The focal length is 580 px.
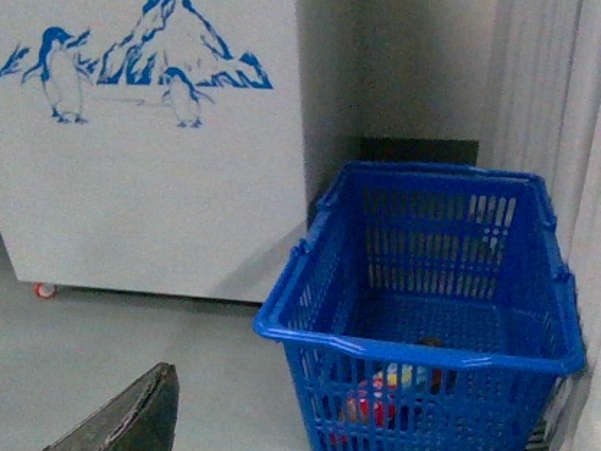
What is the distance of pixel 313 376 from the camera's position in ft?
2.130

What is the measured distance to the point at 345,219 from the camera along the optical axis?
0.849 metres

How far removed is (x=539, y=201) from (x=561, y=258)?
0.428 ft

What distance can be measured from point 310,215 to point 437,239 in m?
0.224

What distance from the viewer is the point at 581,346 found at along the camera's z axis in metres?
0.525

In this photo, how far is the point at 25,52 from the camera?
0.769m

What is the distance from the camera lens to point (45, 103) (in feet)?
2.597

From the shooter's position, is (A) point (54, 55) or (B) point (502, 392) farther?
(A) point (54, 55)

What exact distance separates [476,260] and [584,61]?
16.67 inches

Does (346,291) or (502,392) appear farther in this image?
(346,291)

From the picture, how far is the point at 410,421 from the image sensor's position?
64.7 centimetres

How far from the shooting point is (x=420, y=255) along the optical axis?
0.938 metres

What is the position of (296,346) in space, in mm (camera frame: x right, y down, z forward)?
(-4, 130, 615)

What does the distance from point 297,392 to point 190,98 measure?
38.8cm

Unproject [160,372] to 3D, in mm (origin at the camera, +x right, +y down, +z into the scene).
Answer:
(-23, 24, 95)

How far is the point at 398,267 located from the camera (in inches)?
37.58

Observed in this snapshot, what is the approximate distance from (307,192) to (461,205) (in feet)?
0.820

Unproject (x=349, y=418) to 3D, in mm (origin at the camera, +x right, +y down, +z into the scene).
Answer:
(59, 231, 673)

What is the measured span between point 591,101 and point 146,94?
1.728ft

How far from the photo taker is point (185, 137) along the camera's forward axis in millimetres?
771
